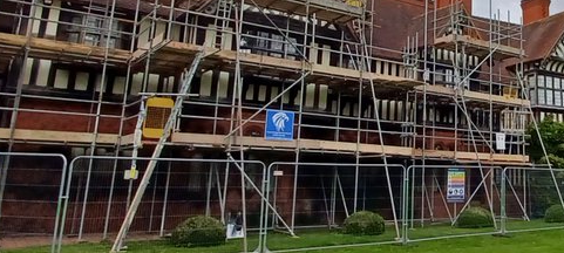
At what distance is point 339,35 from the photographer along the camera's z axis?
23647 millimetres

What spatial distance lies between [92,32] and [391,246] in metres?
10.1

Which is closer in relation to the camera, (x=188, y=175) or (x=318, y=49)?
(x=188, y=175)

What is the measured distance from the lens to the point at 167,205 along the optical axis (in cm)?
1834

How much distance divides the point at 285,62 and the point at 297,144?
2711mm

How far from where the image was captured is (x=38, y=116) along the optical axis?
1906 cm

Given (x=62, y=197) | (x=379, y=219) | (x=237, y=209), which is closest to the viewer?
(x=62, y=197)

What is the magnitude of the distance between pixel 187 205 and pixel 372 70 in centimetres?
906

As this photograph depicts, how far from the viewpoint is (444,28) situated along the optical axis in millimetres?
26376

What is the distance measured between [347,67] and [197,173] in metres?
7.31

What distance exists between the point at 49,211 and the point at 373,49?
13.3m

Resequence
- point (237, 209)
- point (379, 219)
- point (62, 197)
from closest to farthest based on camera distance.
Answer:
1. point (62, 197)
2. point (379, 219)
3. point (237, 209)

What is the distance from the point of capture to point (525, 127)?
27.1 metres

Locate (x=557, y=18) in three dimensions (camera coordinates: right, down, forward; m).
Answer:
(16.02, -6.24, 32.75)

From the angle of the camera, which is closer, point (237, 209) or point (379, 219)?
point (379, 219)

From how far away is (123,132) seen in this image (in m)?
20.0

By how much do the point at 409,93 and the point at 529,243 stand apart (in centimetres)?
877

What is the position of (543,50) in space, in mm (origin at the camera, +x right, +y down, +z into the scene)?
(14395, -4087, 31305)

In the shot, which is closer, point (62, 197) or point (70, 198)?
point (62, 197)

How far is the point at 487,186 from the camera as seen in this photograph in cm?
1977

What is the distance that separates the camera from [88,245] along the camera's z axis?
15687 millimetres

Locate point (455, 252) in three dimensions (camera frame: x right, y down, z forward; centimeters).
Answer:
(411, 297, 1416)

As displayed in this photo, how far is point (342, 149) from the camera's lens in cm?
1906
